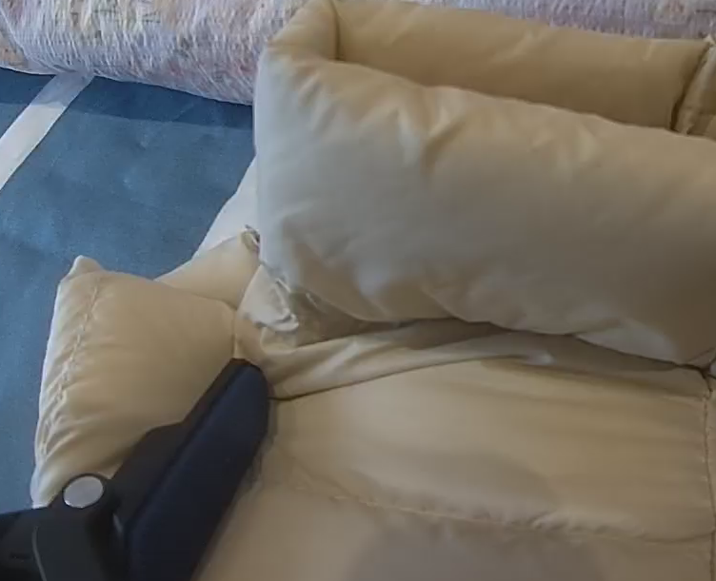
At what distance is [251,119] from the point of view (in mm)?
187

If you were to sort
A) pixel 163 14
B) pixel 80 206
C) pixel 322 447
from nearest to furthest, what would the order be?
1. pixel 322 447
2. pixel 163 14
3. pixel 80 206

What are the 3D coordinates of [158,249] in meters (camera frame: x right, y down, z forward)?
(-0.059, -0.010, 0.165)

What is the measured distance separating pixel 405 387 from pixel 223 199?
8.8 centimetres

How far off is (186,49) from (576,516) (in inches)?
6.28

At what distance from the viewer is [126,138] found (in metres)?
0.196

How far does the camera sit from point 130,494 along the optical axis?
8.0cm

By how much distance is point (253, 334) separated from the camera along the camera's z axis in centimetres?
12.8

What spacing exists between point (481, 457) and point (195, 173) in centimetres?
12.5

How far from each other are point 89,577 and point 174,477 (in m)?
0.025

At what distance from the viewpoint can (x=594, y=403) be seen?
0.104m

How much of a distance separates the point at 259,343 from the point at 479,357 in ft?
0.155

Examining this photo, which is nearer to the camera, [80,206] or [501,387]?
[501,387]

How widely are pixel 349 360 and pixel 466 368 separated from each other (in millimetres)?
23

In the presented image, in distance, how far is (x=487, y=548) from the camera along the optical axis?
0.094m

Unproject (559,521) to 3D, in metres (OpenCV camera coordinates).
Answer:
(0.033, 0.042, 0.094)

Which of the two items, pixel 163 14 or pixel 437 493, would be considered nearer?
pixel 437 493

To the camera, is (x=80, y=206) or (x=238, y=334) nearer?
(x=238, y=334)

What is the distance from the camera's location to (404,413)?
0.111 metres

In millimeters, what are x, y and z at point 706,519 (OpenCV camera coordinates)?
(60, 45, 88)

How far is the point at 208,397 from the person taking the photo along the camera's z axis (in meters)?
0.106

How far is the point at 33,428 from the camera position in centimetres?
14.2

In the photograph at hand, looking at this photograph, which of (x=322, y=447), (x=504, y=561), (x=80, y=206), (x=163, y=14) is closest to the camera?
(x=504, y=561)
